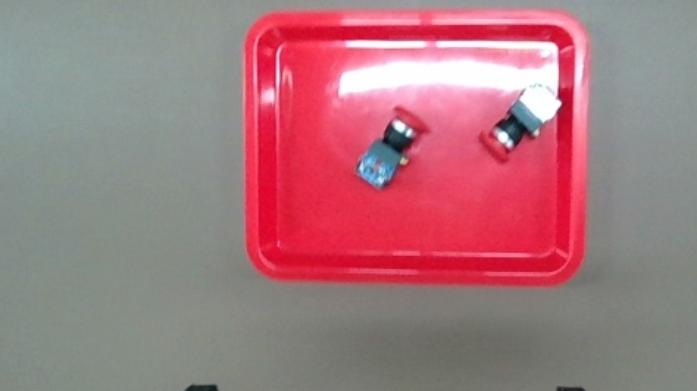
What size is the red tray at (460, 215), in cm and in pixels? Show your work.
Real size: about 32.7 cm
Edge pixels: (246, 147), (584, 147)
Size in the image = 584 - 246 = 338 px
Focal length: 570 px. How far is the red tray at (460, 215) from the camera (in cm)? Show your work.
Depth = focal length * real size / size in the image = 570 * 32.7 / 338 = 55.1 cm
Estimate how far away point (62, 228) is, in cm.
61.1
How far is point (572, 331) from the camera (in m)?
0.58
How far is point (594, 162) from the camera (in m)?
0.57
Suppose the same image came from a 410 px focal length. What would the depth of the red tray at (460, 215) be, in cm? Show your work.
Depth = focal length * real size / size in the image = 410 * 32.7 / 338 = 39.7 cm
